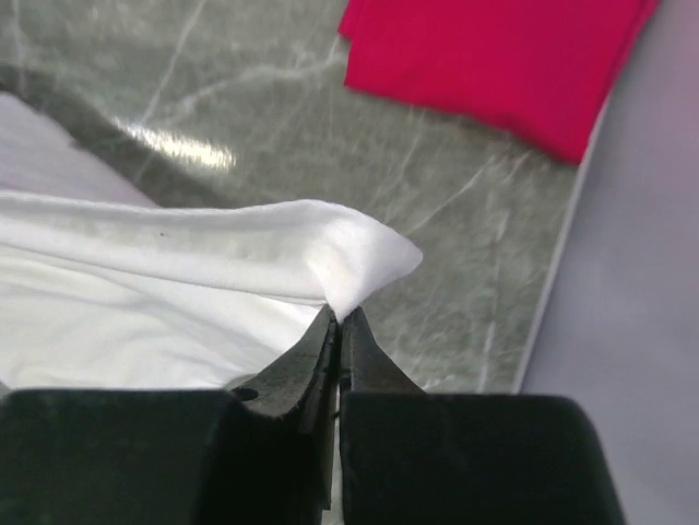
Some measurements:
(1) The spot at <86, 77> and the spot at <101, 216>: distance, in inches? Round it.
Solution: Roughly 9 in.
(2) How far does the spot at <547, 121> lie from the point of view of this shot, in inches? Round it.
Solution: Roughly 14 in.
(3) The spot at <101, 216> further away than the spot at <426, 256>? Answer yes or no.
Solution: No.
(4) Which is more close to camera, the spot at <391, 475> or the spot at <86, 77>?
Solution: The spot at <391, 475>.
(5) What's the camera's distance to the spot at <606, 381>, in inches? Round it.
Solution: Roughly 14 in.
